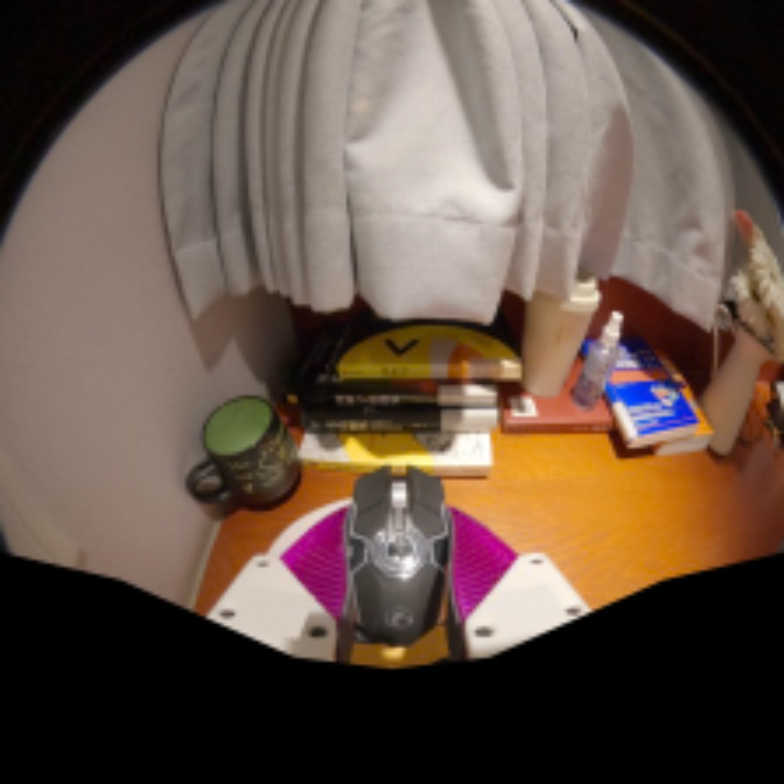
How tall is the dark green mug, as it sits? 10.0 centimetres
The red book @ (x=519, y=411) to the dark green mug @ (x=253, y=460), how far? 30.6 centimetres
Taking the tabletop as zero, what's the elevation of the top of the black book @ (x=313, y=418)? 5.3 centimetres
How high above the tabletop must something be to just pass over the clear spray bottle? 14.9 centimetres
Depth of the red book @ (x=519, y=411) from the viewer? 35.9 centimetres
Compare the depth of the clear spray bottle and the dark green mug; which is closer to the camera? the dark green mug
